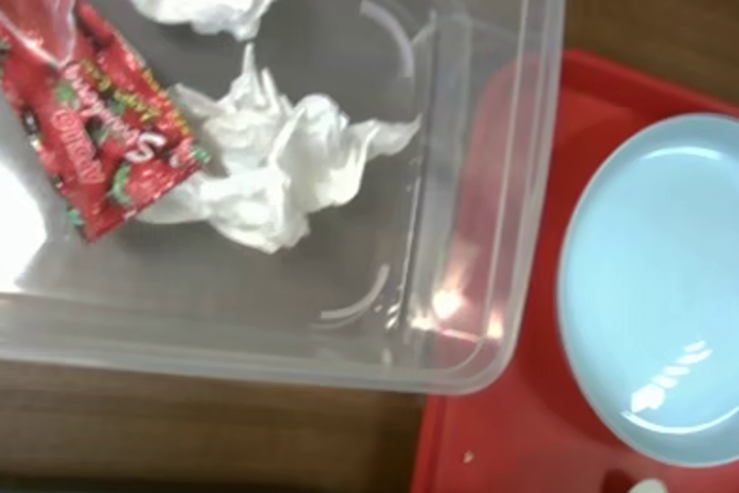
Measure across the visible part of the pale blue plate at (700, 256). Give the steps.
Physical span ≈ 18.8 cm
Edges: (700, 115), (700, 465)
Span in the image = 465 − 115 = 350 px
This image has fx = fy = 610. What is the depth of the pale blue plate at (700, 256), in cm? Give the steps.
Depth = focal length × physical span / span in the image = 610 × 18.8 / 350 = 32.8 cm
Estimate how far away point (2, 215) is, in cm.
23.8
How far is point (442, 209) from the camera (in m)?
0.287
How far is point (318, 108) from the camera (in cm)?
21.9
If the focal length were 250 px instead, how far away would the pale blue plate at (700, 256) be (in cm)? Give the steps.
Depth = focal length × physical span / span in the image = 250 × 18.8 / 350 = 13.4 cm
